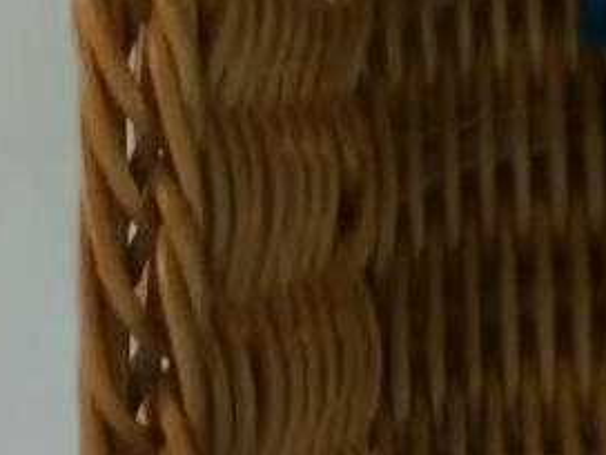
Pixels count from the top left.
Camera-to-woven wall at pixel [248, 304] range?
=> around 6.6 inches
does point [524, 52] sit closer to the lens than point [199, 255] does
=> no
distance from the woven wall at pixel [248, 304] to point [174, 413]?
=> around 0.8 inches
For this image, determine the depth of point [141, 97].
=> around 6.2 inches
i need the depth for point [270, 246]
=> around 6.8 inches
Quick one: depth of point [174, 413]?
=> around 5.9 inches
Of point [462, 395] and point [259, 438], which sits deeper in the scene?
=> point [462, 395]
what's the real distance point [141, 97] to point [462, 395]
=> around 2.8 inches
